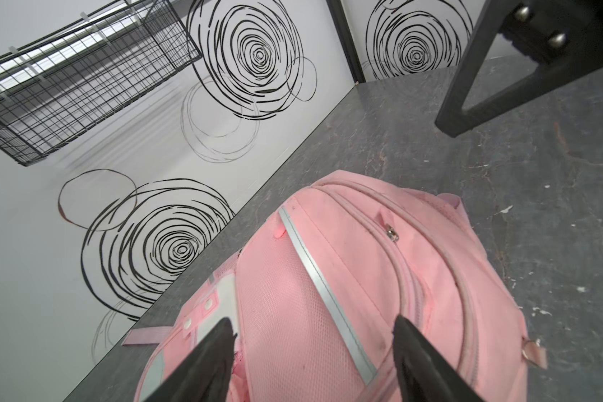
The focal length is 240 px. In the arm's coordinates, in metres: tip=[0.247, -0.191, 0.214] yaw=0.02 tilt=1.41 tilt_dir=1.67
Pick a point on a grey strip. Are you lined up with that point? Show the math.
Grey strip: pixel (366, 368)
Going straight down, the gripper lands at: (376, 395)
Offset right in the image ~ -0.003 m
Offset up in the image ~ 0.013 m
Image right, in the arm's axes = (cos(yaw), sin(yaw)) = (cos(0.02), sin(0.02)) = (1.000, 0.020)
Image up, in the arm's axes = (-sin(yaw), cos(yaw)) = (-0.020, 1.000)
Move = offset right * image right + offset up * image up = -0.003 * (1.000, 0.020) + 0.013 * (-0.020, 1.000) = (-0.003, 0.013) m
Goal = tip + move = (0.247, -0.191) + (-0.003, 0.013) = (0.244, -0.178) m
Distance to move = sqrt((-0.003)**2 + 0.013**2) = 0.013 m
Lined up (within 0.02 m)? 0.013 < 0.02, so yes
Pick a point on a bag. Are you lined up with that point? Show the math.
Bag: pixel (366, 251)
Going straight down, the gripper lands at: (376, 395)
Offset right in the image ~ 0.013 m (as if seen from straight overhead; perspective puts the point's pixel left of the landing spot)
Offset up in the image ~ 0.087 m
Image right, in the arm's axes = (cos(yaw), sin(yaw)) = (cos(0.02), sin(0.02)) = (1.000, 0.020)
Image up, in the arm's axes = (-sin(yaw), cos(yaw)) = (-0.020, 1.000)
Move = offset right * image right + offset up * image up = 0.013 * (1.000, 0.020) + 0.087 * (-0.020, 1.000) = (0.011, 0.087) m
Goal = tip + move = (0.247, -0.191) + (0.011, 0.087) = (0.258, -0.104) m
Distance to move = sqrt(0.011**2 + 0.087**2) = 0.088 m
Lined up (within 0.02 m)? 0.088 >= 0.02, so no
